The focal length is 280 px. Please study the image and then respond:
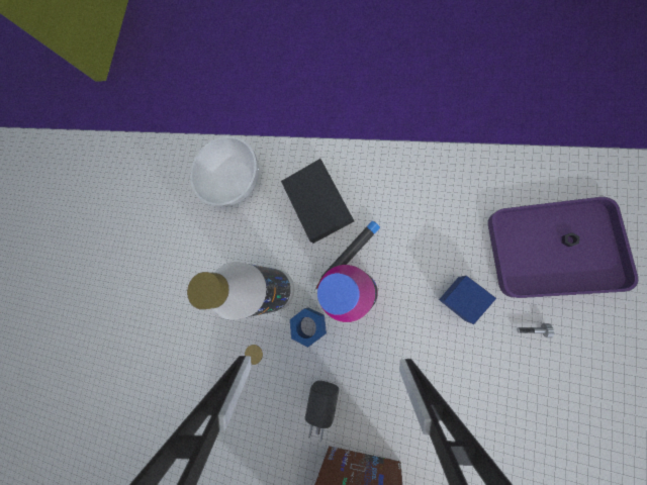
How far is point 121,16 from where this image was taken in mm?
1754

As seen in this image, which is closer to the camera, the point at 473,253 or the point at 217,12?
the point at 473,253

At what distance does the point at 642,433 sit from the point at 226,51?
196.2 cm

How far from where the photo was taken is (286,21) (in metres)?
1.490

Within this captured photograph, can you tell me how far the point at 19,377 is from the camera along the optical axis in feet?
1.425

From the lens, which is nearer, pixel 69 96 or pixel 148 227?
pixel 148 227

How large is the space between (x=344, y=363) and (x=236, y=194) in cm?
26.5

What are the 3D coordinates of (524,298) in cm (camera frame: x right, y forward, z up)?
(21.6, 30.4, -6.0)

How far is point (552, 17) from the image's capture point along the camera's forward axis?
1191 mm

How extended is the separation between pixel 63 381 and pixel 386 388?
468mm

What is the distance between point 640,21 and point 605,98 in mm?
349

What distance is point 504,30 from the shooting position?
1.226 metres

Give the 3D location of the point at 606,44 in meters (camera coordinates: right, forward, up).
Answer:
(1.130, 1.127, 0.791)

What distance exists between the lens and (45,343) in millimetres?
434

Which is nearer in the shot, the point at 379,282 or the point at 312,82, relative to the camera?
the point at 379,282

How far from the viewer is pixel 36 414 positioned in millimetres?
417

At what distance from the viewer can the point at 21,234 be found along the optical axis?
1.581 feet

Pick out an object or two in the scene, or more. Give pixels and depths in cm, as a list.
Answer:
- nut (298,330): 33.9 cm
- charger (321,406): 29.5 cm
- coin (254,353): 35.7 cm
- box (316,201): 35.1 cm
- marker (354,247): 33.9 cm
- block (467,299): 28.4 cm
